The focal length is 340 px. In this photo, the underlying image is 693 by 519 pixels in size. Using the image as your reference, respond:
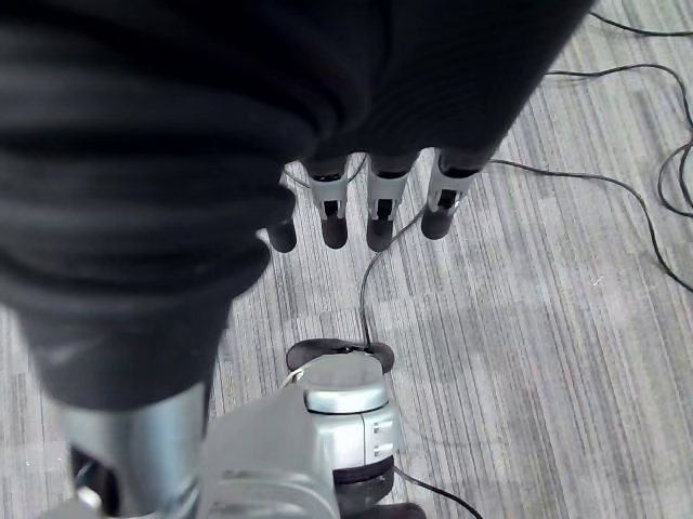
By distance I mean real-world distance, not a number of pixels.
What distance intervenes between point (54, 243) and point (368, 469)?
30.5 cm

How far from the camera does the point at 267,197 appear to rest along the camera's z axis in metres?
0.078

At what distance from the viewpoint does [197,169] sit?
0.065m

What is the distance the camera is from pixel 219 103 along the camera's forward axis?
0.203 feet

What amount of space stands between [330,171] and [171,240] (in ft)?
0.313

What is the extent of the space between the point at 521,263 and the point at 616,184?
22.8 cm

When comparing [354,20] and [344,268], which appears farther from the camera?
[344,268]

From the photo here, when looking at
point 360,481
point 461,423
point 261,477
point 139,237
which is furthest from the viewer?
point 461,423

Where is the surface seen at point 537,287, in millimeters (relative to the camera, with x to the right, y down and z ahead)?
(378, 23, 629)

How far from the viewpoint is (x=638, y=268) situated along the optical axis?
610 mm

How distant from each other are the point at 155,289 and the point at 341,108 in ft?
0.188

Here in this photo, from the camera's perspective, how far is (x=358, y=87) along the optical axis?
0.076 meters

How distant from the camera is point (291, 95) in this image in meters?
0.069

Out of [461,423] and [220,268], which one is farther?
[461,423]

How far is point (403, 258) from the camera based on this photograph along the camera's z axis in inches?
26.02

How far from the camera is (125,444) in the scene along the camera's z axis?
90mm

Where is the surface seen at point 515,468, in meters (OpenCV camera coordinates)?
(0.318, 0.337, 0.591)

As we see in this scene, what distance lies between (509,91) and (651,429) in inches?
30.15

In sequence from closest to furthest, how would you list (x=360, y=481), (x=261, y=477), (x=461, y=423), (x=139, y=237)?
(x=139, y=237) → (x=261, y=477) → (x=360, y=481) → (x=461, y=423)

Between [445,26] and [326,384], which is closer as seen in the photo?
[445,26]

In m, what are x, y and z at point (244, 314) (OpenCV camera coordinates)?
(-0.169, 0.076, 0.657)

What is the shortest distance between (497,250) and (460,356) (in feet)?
0.691

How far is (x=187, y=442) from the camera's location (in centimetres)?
10.2
